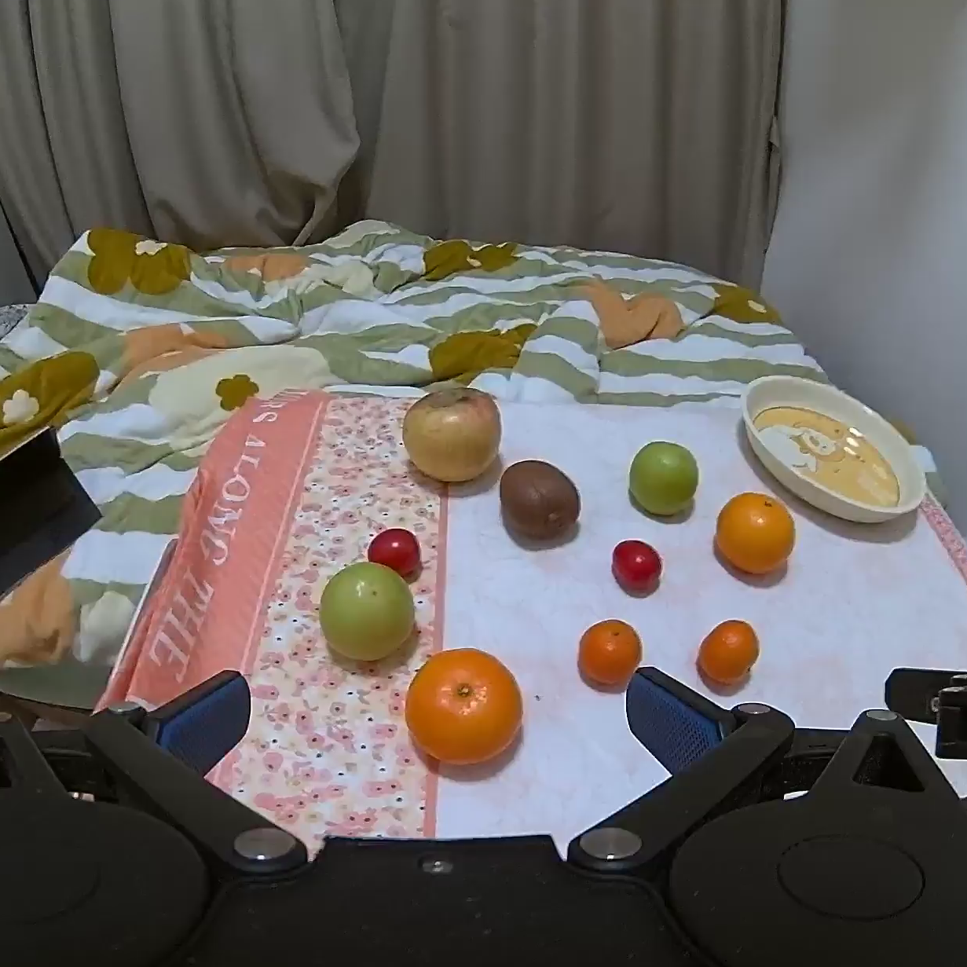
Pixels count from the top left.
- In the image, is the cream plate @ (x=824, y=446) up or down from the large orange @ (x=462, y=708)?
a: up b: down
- a: up
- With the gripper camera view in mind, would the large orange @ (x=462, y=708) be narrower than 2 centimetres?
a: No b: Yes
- a: No
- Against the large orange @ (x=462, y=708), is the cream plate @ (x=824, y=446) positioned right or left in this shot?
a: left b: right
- b: right
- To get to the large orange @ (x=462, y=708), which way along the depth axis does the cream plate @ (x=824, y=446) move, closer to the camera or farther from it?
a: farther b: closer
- b: closer
